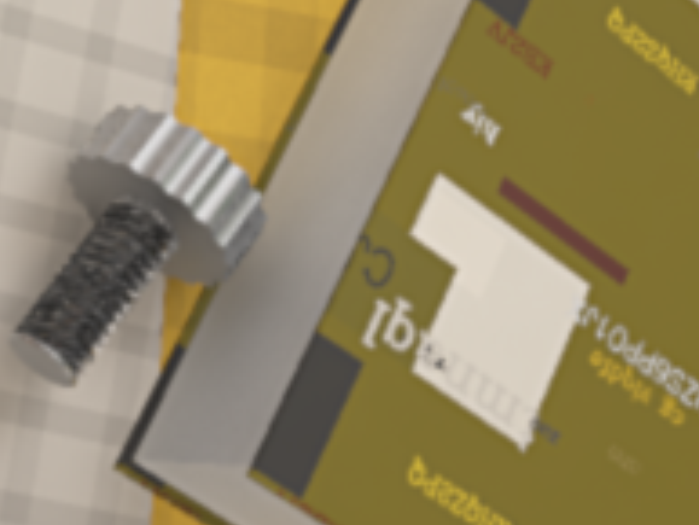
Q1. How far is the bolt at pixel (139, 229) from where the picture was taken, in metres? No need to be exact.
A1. It's about 0.20 metres away.

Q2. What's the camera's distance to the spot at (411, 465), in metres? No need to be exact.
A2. It's roughly 0.20 metres from the lens.

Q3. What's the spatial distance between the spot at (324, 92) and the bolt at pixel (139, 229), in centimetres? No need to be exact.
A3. About 4 centimetres apart.

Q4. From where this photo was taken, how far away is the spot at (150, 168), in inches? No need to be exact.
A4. Somewhere near 8 inches.

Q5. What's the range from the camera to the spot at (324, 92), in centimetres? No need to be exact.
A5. The camera is 24 centimetres from the spot at (324, 92).

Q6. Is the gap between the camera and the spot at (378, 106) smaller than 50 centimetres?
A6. Yep

